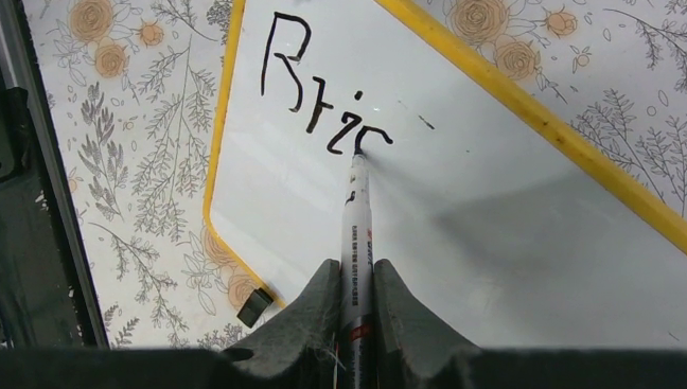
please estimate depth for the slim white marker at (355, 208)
Roughly 155 mm.

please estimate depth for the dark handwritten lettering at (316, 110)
Roughly 190 mm.

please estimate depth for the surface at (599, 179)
Roughly 129 mm.

